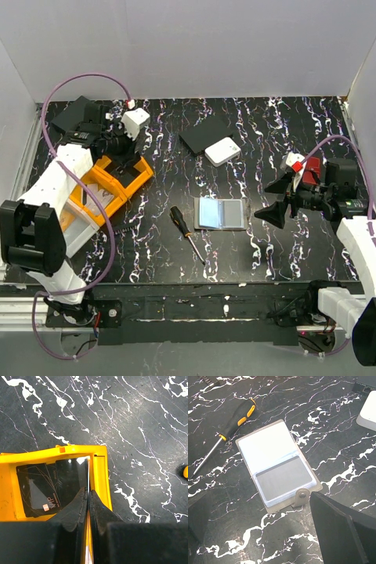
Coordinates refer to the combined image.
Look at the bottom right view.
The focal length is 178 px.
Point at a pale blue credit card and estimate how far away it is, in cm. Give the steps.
Position in the image: (267, 448)
Edges: (244, 459), (290, 435)
Size in pixels = √((290 - 244)² + (459 - 435)²) = 52 px
Physical size ≈ 9.5 cm
Distance = focal length × physical size / size in pixels = 178 × 9.5 / 52 = 32.5 cm
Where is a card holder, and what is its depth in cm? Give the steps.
Position in the image: (275, 464)
Edges: (252, 480), (304, 456)
Size in pixels = √((304 - 252)² + (480 - 456)²) = 57 px
Physical size ≈ 10.1 cm
Distance = focal length × physical size / size in pixels = 178 × 10.1 / 57 = 31.5 cm
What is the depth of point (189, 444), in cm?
37.7
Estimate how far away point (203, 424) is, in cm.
39.0
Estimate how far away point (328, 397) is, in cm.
37.0
